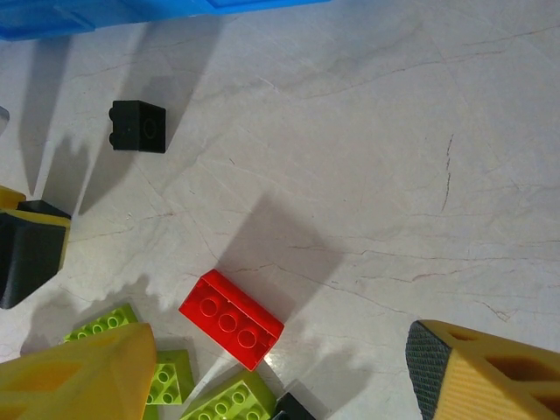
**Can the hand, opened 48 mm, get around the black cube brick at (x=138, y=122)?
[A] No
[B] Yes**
B

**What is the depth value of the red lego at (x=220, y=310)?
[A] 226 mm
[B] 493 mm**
A

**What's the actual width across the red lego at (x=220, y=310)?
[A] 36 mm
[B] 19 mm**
A

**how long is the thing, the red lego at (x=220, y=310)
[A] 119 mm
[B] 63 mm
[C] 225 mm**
B

